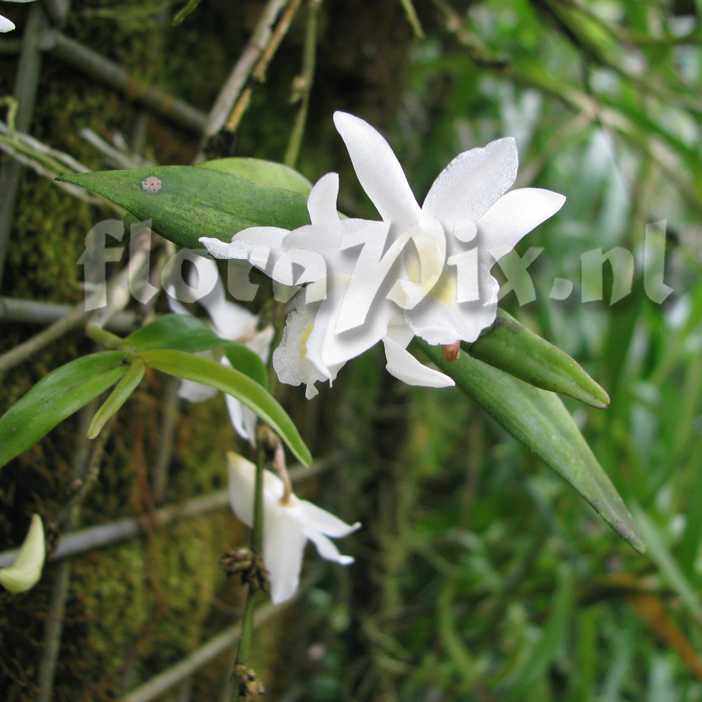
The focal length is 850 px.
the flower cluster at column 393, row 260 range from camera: 0.185 meters
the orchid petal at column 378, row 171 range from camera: 0.192 meters
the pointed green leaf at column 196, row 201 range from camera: 0.194 meters
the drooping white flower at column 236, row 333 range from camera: 0.269 meters
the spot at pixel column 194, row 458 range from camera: 0.376 meters
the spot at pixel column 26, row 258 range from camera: 0.285 meters
